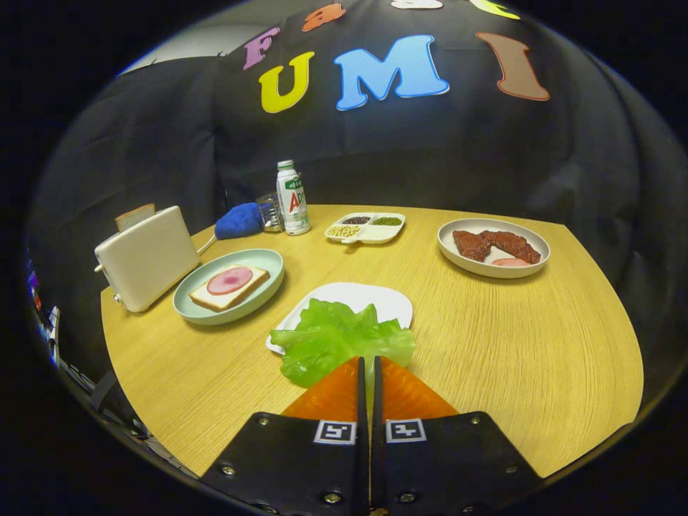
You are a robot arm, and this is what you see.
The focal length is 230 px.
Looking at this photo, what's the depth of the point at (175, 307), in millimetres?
274 millimetres

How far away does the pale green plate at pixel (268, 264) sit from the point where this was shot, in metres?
0.407 metres

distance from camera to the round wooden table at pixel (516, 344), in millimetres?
179 millimetres

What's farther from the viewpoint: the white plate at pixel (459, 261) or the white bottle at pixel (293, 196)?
the white bottle

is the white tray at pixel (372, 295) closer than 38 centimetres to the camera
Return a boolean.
true

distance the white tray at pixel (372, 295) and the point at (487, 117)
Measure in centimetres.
58.6 centimetres

